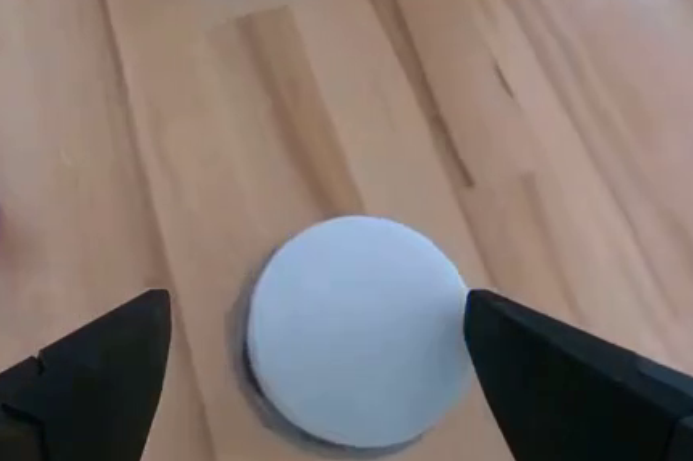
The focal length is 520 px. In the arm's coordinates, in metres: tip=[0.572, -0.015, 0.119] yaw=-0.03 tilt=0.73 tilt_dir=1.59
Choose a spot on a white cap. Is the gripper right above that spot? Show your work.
White cap: pixel (357, 328)
Going straight down, the gripper lands at: (323, 313)
Offset right in the picture ~ 0.007 m
Offset up in the picture ~ -0.003 m
Picture right, in the arm's axes = (cos(yaw), sin(yaw)) = (cos(-0.03), sin(-0.03)) = (1.000, -0.030)
Picture up, in the arm's axes = (-sin(yaw), cos(yaw)) = (0.030, 1.000)
Move = offset right * picture right + offset up * picture up = 0.007 * (1.000, -0.030) + (-0.003) * (0.030, 1.000) = (0.007, -0.003) m
New position = tip + move = (0.572, -0.015) + (0.007, -0.003) = (0.579, -0.018) m
Length of the move = sqrt(0.007**2 + (-0.003)**2) = 0.008 m
Lined up (within 0.02 m)? 0.008 < 0.02, so yes
